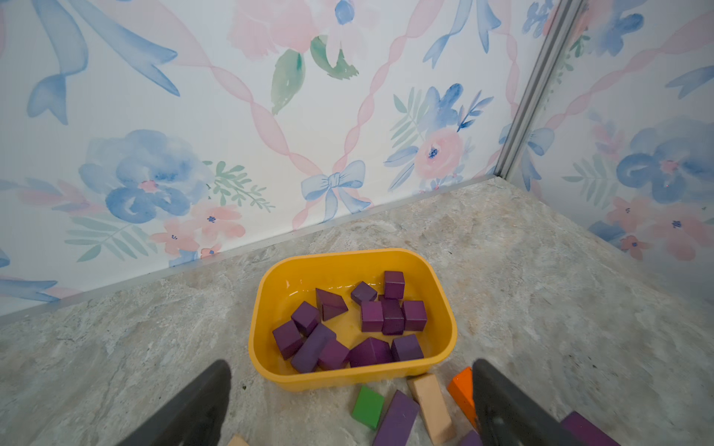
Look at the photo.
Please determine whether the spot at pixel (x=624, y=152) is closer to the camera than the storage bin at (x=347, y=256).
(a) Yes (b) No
b
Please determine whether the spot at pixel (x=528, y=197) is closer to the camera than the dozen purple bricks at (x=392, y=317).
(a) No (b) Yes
a
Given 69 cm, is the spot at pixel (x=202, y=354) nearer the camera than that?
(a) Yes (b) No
a
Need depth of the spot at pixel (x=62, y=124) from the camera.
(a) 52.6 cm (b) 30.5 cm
b
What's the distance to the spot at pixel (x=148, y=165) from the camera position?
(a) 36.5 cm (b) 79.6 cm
a
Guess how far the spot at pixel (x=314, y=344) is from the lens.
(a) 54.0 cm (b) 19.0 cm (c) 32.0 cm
c
